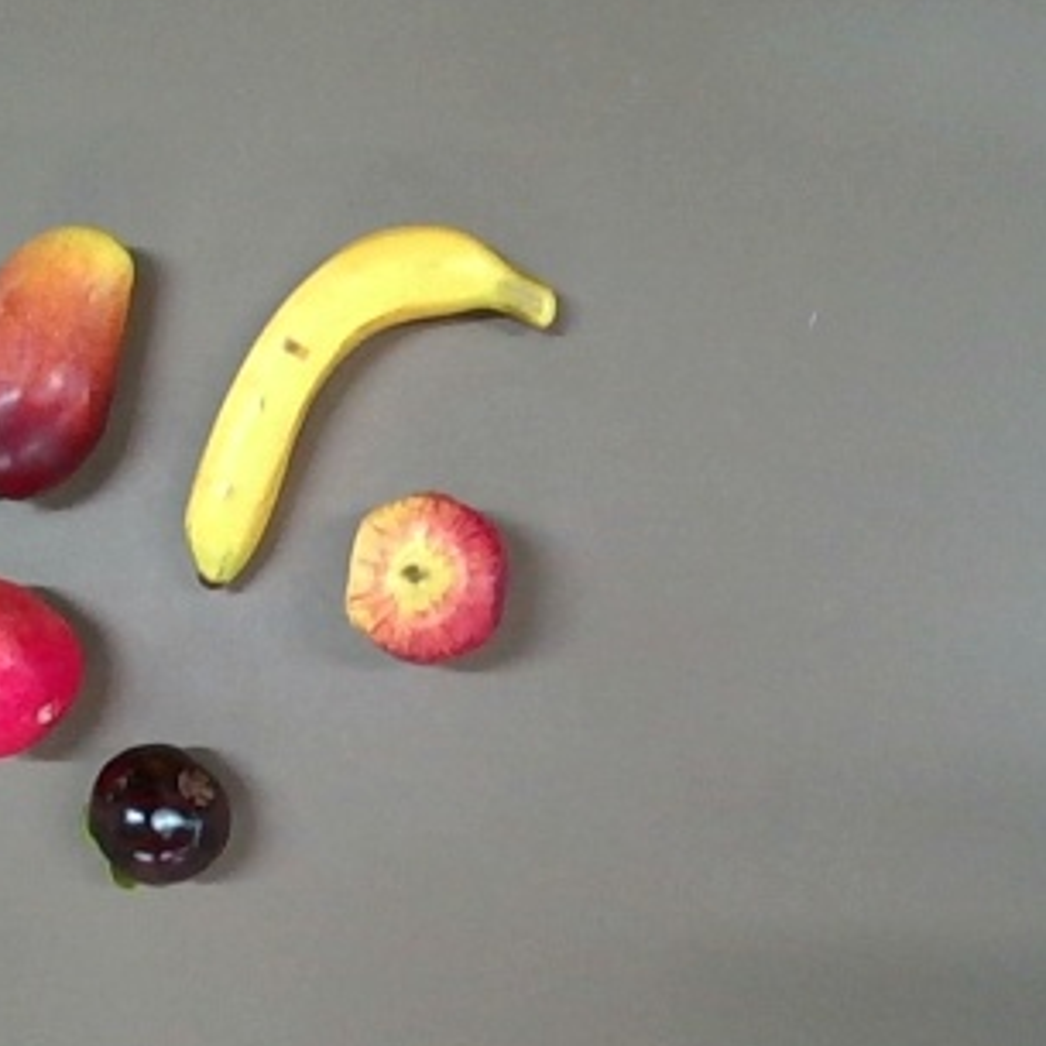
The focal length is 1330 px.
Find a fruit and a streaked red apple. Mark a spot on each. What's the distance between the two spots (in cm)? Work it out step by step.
Fruit: pixel (42, 341), depth: about 55.2 cm
Streaked red apple: pixel (423, 588), depth: about 52.3 cm
Offset across the image: about 19.1 cm
Depth offset = 55.2 - 52.3 = 2.9 cm
Straight-line distance = sqrt(offset across the image^2 + depth offset^2) = sqrt(19.1^2 + 2.9^2) = 19.3 cm
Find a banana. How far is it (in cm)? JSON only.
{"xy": [416, 272], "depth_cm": 55.2}
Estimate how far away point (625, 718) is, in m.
0.58
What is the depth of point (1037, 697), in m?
0.56
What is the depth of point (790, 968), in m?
0.58
